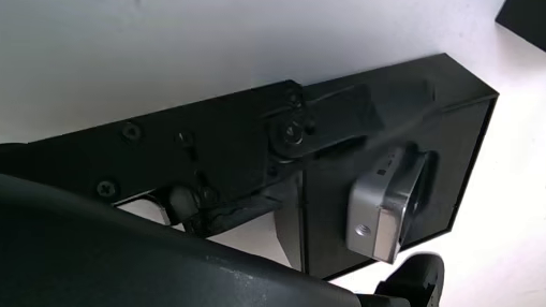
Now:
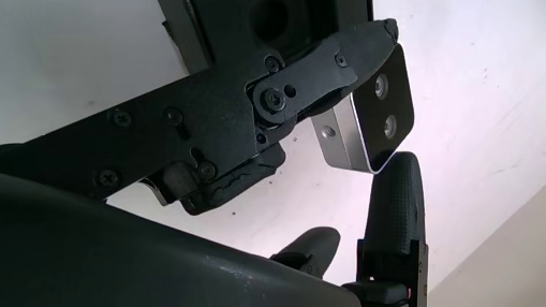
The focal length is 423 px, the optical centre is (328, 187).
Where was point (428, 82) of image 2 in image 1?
[492, 213]
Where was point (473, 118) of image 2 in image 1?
[523, 246]
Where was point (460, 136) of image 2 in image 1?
[505, 260]
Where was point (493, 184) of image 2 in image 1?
[523, 302]
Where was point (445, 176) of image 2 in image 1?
[479, 292]
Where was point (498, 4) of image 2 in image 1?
out of view
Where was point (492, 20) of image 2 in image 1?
out of view
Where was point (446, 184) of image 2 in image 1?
[478, 298]
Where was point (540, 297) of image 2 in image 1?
out of view
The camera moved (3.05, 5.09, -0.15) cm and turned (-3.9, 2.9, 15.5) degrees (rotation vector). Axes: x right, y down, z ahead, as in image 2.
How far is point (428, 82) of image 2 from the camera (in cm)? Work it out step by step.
Match in image 1: (492, 213)
Lens distortion: small
Without the rotation = (492, 213) rotated by (3.9, -2.9, -15.5) degrees = (465, 143)
Shift in y = 143 - 82 = 61 px
Pixels from centre = 143 - 187 = -44 px
Depth = (focal length * move down - pixels from centre * move ahead) / shift = (423 * 5.09 - (-44) * (-0.15)) / 61 = (2153.07 - 6.6) / 61 = 2146.47 / 61 = 35.2 cm
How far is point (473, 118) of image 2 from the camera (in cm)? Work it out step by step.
Match in image 1: (523, 246)
Lens distortion: small
Without the rotation = (523, 246) rotated by (3.9, -2.9, -15.5) degrees = (502, 166)
Shift in y = 166 - 118 = 48 px
Pixels from centre = 166 - 187 = -21 px
Depth = (focal length * move down - pixels from centre * move ahead) / shift = (423 * 5.09 - (-21) * (-0.15)) / 48 = (2153.07 - 3.15) / 48 = 2149.92 / 48 = 44.8 cm
